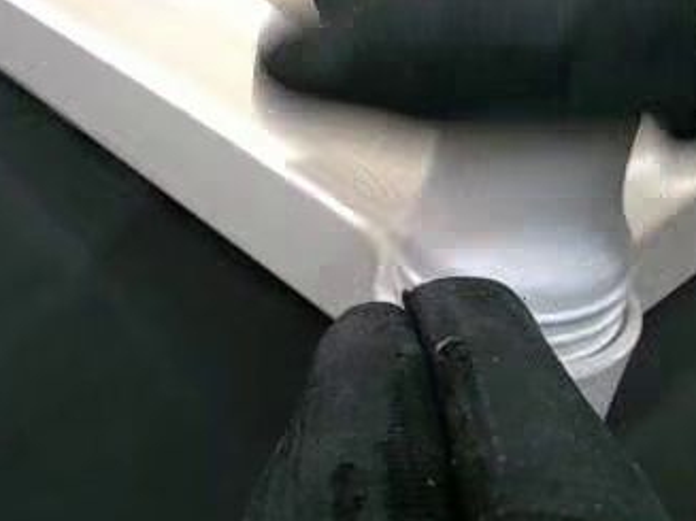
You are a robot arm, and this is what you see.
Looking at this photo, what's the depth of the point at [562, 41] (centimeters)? 11.7
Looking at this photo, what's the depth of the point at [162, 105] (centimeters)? 23.3
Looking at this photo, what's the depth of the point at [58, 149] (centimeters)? 29.7
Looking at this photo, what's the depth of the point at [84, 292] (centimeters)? 23.8
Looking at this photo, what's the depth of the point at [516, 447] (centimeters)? 6.5
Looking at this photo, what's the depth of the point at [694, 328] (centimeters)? 24.4
